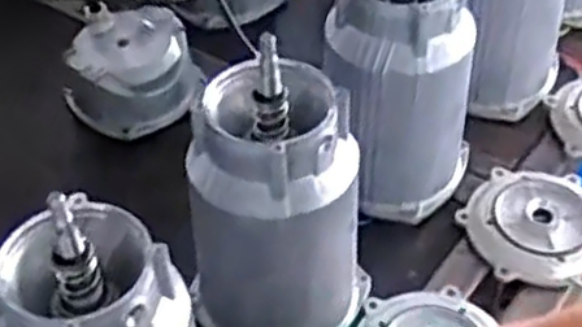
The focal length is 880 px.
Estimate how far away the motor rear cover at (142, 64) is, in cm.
89.2
